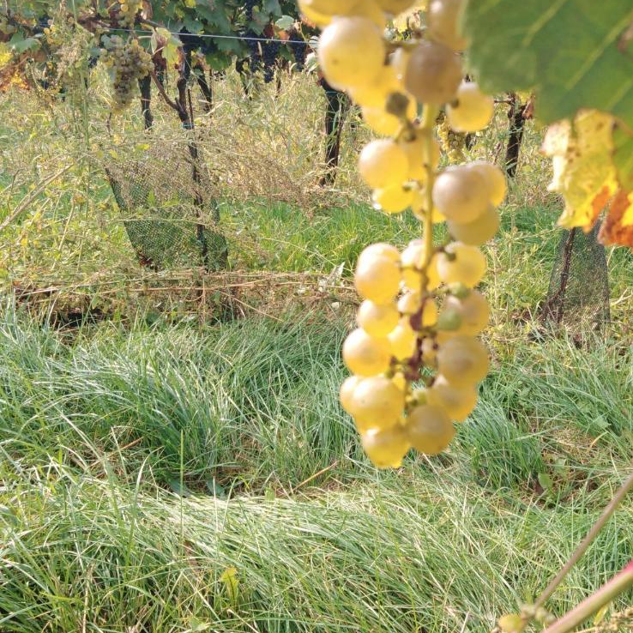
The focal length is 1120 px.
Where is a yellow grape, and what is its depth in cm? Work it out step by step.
Position in the image: (351, 52)
Opposite edges: (344, 89), (357, 16)
Apparent size = √((357 - 344)² + (89 - 16)²) = 74 px
True size ≈ 1.7 cm
Distance from the camera = focal length × true size / apparent size = 1120 × 1.7 / 74 = 25.7 cm
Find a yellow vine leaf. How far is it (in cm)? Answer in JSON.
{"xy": [601, 183], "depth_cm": 27.1}
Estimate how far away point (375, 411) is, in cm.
26.7
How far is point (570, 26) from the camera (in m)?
0.249
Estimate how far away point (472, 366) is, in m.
0.266
